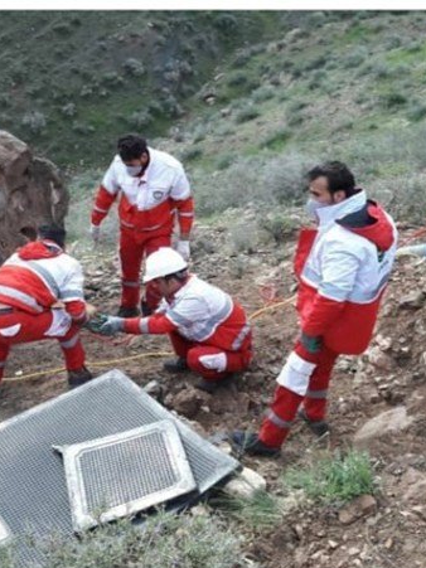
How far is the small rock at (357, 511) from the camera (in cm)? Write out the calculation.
Endpoints: (337, 519), (376, 499)
Actual size ≈ 23.2 cm
Size in the image = sqrt((376 - 337)^2 + (519 - 499)^2) = 44 px
Focal length ≈ 840 px
Distance = focal length * actual size / size in the image = 840 * 23.2 / 44 = 442.9 cm
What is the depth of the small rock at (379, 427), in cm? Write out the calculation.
Endpoints: (352, 437), (413, 417)
Actual size ≈ 42.2 cm
Size in the image = sqrt((413 - 352)^2 + (437 - 417)^2) = 64 px
Distance = focal length * actual size / size in the image = 840 * 42.2 / 64 = 553.9 cm
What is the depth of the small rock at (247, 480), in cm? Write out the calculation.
Endpoints: (233, 497), (258, 473)
Actual size ≈ 19.2 cm
Size in the image = sqrt((258 - 233)^2 + (497 - 473)^2) = 35 px
Distance = focal length * actual size / size in the image = 840 * 19.2 / 35 = 460.8 cm
